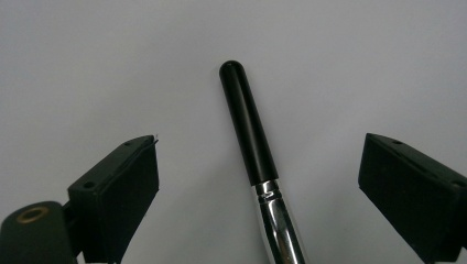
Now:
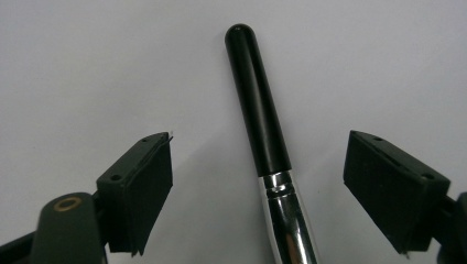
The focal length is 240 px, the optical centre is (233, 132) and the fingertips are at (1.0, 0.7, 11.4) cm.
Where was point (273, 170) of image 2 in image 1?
[263, 179]
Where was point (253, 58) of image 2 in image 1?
[243, 88]
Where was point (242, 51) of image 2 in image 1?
[234, 82]
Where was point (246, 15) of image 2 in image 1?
[236, 53]
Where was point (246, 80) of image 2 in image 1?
[237, 107]
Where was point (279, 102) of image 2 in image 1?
[267, 123]
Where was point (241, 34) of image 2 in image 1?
[232, 69]
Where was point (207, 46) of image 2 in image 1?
[204, 79]
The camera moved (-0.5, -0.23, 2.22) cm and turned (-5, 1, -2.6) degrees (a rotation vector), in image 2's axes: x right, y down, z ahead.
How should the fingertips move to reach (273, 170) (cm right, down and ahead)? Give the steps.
Same point in image 1: (263, 179)
Lens distortion: small
Without the rotation = (263, 179) rotated by (5, -1, 2.6) degrees = (257, 159)
Parallax in x = 257 - 273 = -16 px
Pixels from centre = 257 - 233 = 24 px
Depth = (focal length * move right - pixels from centre * move ahead) / parallax = (240 * (-0.5) - 24 * 2.22) / (-16) = (-120 - 53.28) / (-16) = -173.28 / (-16) = 10.8 cm
Right of the camera = (x - centre x) * depth / focal length = (273 - 233) * 10.8 / 240 = 1.8 cm
Down from the camera = (y - centre y) * depth / focal length = (170 - 132) * 10.8 / 240 = 1.7 cm
Offset = (right, down, depth) - fingertips = (1.8, 1.7, 10.8) - (1.0, 0.7, 11.4) = (0.8, 1.0, -0.6) cm
Between the fingers? yes
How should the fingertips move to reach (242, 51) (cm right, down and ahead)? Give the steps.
Same point in image 1: (234, 82)
Lens distortion: small, but there's too little parallax to triangulate reliably
Depth ≈ 10.5 cm
Right of the camera = (x - centre x) * depth / focal length = (242 - 233) * 10.5 / 240 = 0.4 cm
Down from the camera = (y - centre y) * depth / focal length = (51 - 132) * 10.5 / 240 = -3.5 cm
Offset = (right, down, depth) - fingertips = (0.4, -3.5, 10.5) - (1.0, 0.7, 11.4) = (-0.6, -4.2, -0.9) cm
Between the fingers? no
